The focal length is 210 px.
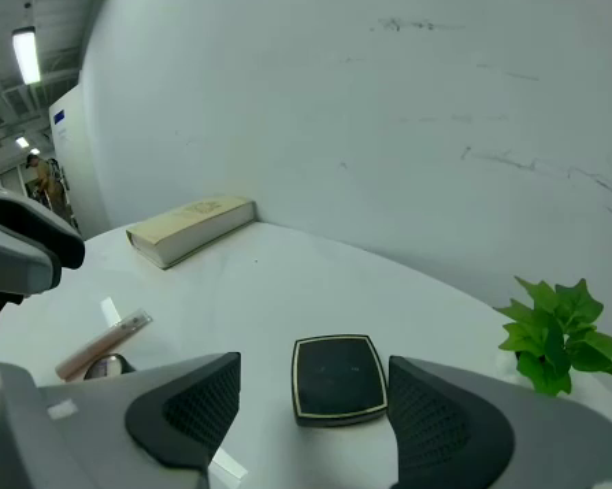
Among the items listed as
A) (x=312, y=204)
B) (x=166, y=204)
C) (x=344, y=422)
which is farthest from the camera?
(x=166, y=204)

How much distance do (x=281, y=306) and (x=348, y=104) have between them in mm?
274

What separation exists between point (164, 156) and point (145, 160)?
0.760 ft

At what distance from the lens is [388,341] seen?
172 mm

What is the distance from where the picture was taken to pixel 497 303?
22.5 cm

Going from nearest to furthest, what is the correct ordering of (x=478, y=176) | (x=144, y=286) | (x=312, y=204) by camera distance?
(x=478, y=176) → (x=144, y=286) → (x=312, y=204)

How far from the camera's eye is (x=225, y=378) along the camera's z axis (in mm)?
74

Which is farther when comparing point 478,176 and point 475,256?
point 475,256

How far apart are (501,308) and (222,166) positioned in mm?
590

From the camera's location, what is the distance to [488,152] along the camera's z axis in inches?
7.13

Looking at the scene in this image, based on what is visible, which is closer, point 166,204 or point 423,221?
point 423,221

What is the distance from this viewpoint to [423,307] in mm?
207

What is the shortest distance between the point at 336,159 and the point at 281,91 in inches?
5.82

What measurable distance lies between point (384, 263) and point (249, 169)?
311 millimetres

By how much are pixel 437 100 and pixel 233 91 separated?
351 mm

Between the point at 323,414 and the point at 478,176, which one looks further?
the point at 478,176

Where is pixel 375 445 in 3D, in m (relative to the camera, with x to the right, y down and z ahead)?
(0.046, 0.132, 0.096)

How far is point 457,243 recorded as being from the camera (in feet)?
0.784

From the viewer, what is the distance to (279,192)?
383mm

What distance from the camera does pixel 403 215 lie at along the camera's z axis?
0.271 metres

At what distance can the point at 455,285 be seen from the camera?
0.257 meters

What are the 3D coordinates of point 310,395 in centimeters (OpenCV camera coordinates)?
(0.2, 10.0, 11.8)

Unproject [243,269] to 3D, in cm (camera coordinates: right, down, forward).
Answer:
(-9.0, 3.4, 28.7)
